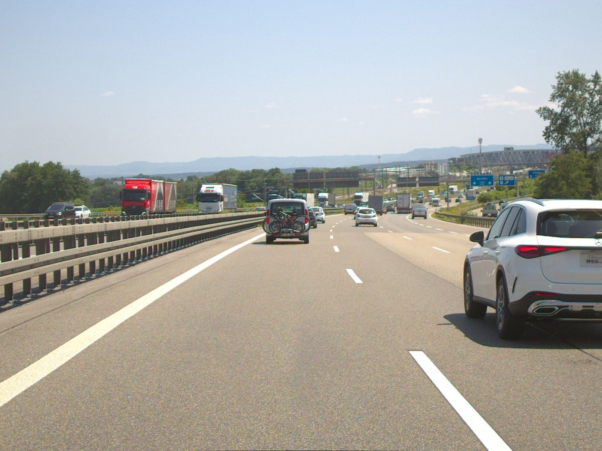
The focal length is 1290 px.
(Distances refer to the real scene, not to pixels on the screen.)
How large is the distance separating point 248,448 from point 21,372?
4469 mm

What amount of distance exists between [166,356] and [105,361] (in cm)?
74

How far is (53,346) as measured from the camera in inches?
554

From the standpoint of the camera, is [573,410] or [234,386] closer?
[573,410]

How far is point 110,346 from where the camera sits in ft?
46.3

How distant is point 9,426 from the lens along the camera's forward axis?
9050 mm

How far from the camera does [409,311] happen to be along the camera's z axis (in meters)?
18.9

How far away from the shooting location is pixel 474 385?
11.2 meters

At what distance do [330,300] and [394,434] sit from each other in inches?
475

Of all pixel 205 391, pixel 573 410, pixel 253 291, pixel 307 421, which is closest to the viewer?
pixel 307 421

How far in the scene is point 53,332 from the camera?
15.4 meters

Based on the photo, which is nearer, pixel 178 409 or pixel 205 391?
pixel 178 409

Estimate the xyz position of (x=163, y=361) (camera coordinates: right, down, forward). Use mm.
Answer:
(-1372, 1345, 12813)

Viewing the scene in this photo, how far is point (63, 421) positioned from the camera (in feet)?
29.9

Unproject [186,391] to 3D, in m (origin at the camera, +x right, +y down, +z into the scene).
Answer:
(-0.95, 1.38, 10.71)

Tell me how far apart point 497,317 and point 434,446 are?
807cm

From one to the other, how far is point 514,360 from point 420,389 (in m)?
2.51

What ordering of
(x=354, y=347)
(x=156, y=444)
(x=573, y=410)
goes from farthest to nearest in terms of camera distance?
(x=354, y=347), (x=573, y=410), (x=156, y=444)

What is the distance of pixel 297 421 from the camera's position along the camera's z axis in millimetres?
9345

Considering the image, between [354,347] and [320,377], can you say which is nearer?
[320,377]

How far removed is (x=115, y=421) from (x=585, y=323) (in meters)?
5.38

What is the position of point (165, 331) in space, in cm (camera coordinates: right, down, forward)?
(-166, 129, 1573)

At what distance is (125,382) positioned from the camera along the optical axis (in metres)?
11.3
